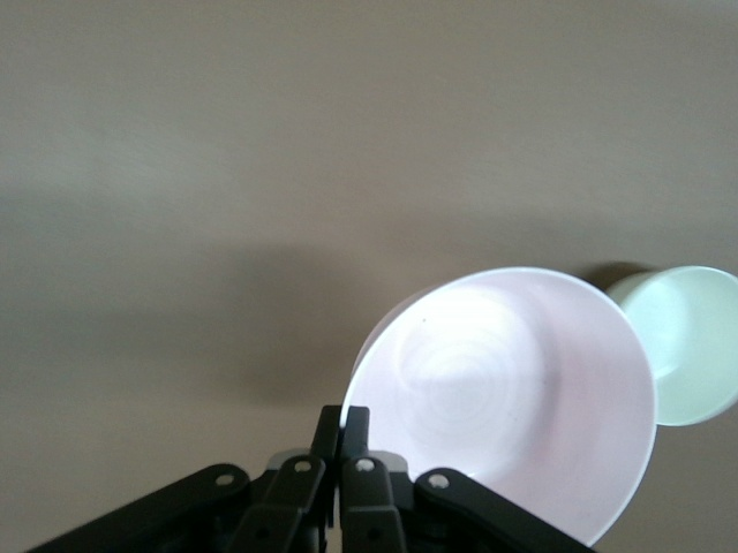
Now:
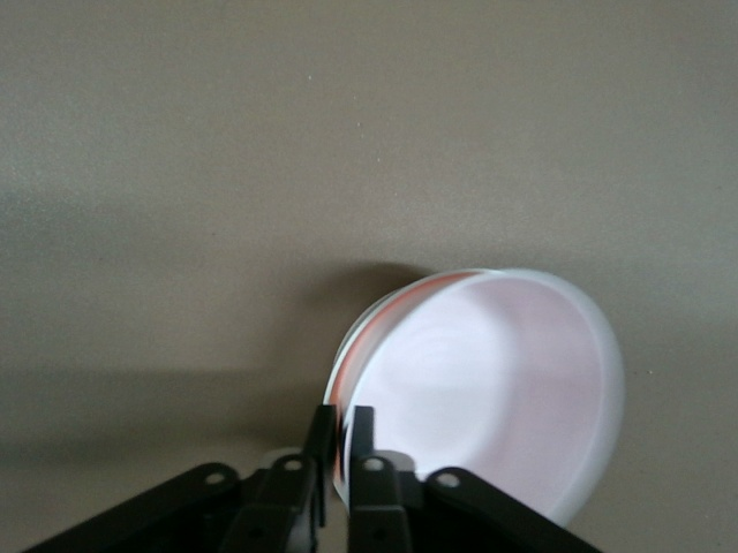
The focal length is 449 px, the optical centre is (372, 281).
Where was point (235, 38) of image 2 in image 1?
[544, 143]
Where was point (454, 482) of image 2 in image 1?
on the gripper
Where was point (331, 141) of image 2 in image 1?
[595, 195]
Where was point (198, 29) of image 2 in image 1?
[526, 141]
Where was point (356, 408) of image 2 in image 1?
on the gripper
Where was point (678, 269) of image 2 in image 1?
out of view
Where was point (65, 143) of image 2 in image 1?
[461, 210]
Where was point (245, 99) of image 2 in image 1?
[549, 177]
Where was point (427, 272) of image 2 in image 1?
[648, 267]
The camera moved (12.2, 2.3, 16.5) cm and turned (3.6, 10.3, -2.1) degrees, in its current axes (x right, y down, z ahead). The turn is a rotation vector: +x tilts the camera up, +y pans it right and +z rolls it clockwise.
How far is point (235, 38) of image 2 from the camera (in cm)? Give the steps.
Match in image 1: (544, 143)
Lens distortion: small
Corrected for the turn = (544, 143) rotated by (-3.6, -10.3, 2.1) degrees = (459, 184)
Disparity in x = 459 - 235 = 224 px
Pixels from centre = 459 - 372 = 87 px
Depth = (focal length * move right - pixels from centre * move ahead) / disparity = (449 * 12.2 - 87 * 16.5) / 224 = (5477.8 - 1435.5) / 224 = 4042.3 / 224 = 18.0 cm
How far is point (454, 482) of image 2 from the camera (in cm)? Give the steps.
Match in image 1: it moves with the camera, so can't triangulate
Estimated depth ~ 11.0 cm
